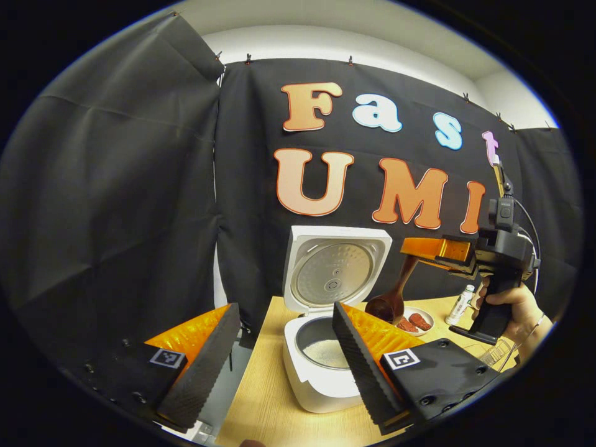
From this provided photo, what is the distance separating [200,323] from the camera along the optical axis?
10.6 cm

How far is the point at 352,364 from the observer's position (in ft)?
0.282

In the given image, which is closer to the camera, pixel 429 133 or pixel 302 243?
pixel 302 243

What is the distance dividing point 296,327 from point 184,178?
2.219ft

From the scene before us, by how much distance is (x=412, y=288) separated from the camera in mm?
865

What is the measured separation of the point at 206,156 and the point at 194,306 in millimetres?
766

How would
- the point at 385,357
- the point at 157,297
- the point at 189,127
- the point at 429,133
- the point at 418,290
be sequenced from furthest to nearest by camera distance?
the point at 418,290 → the point at 429,133 → the point at 189,127 → the point at 157,297 → the point at 385,357

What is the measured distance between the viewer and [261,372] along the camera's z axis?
0.374 meters

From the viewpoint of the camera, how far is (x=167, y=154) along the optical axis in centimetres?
52.6

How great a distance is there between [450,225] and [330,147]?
74.0 cm

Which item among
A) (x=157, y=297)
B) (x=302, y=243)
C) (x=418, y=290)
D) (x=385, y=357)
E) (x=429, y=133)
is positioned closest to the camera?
(x=385, y=357)

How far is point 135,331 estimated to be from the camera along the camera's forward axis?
36.9 cm

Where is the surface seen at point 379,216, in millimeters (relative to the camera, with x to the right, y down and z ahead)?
(361, -38, 829)

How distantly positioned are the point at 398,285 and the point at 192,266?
743 millimetres

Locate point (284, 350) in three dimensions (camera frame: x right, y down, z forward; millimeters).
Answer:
(-26, 341, 382)

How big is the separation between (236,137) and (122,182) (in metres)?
0.611

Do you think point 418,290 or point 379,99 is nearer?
point 379,99

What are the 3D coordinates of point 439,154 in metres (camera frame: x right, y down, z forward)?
(0.711, -0.386, 0.745)

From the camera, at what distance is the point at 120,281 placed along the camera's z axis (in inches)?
13.93

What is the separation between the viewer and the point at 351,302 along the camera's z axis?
492 millimetres

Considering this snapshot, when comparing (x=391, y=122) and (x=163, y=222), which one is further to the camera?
(x=391, y=122)

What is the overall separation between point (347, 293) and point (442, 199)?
73.3 centimetres

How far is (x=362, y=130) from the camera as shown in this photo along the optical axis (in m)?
0.778
